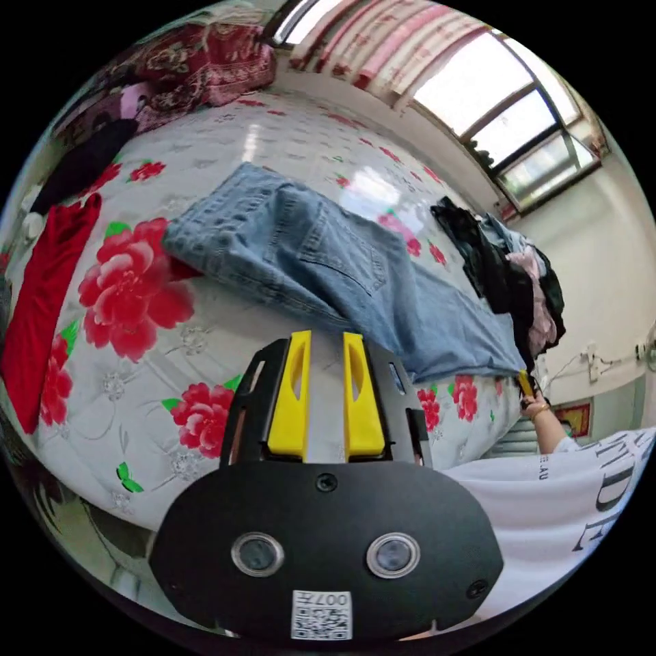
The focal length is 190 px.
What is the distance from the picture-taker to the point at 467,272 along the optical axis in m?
0.53

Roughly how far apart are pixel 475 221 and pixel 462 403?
0.70 m

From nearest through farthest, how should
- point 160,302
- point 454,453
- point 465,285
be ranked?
point 160,302 → point 454,453 → point 465,285

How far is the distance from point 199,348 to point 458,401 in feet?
1.45

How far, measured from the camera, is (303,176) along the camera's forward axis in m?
0.32

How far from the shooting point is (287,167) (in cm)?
31.1

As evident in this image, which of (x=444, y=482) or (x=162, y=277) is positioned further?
(x=162, y=277)

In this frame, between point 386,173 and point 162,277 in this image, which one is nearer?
point 162,277

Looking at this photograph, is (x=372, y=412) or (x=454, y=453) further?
(x=454, y=453)

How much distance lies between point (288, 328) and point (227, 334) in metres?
0.07

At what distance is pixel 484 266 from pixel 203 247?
81.4 centimetres

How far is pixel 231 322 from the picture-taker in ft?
0.62

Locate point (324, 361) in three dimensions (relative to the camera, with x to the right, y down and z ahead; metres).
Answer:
(-0.006, 0.035, 0.227)

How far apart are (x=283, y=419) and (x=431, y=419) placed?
30.6 centimetres

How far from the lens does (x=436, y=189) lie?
2.632 ft

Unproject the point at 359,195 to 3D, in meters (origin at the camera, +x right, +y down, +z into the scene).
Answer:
(0.070, -0.323, 0.384)

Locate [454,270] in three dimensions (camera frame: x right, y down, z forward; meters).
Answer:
(0.373, -0.184, 0.485)

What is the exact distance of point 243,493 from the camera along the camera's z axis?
1.57 inches

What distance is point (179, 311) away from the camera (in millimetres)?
166

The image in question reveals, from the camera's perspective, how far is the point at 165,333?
154 millimetres

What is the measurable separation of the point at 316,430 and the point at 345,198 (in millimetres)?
430

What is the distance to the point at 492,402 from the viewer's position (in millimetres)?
399

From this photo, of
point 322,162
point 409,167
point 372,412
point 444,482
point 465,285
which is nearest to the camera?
point 444,482
